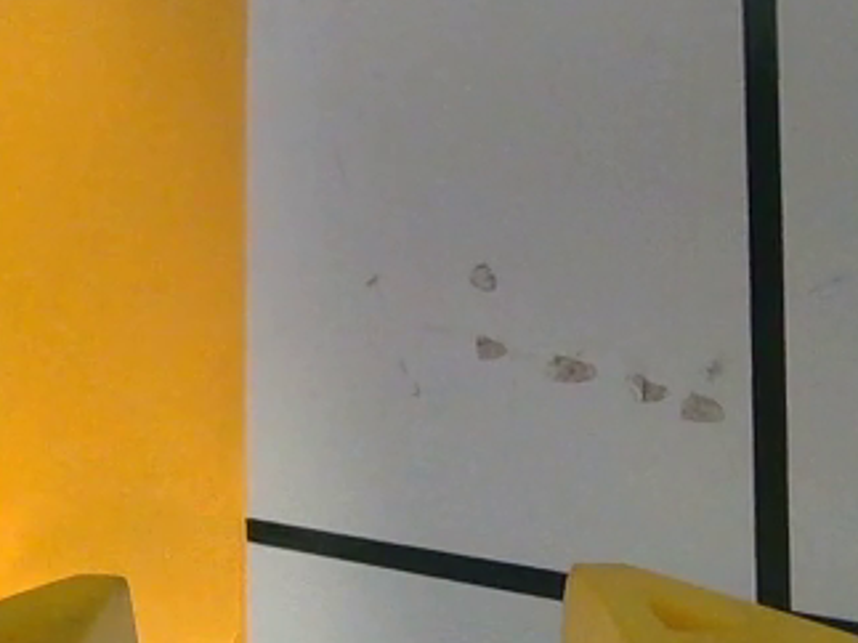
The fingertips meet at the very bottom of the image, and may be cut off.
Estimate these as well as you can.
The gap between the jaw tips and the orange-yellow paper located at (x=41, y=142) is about thirteen centimetres.
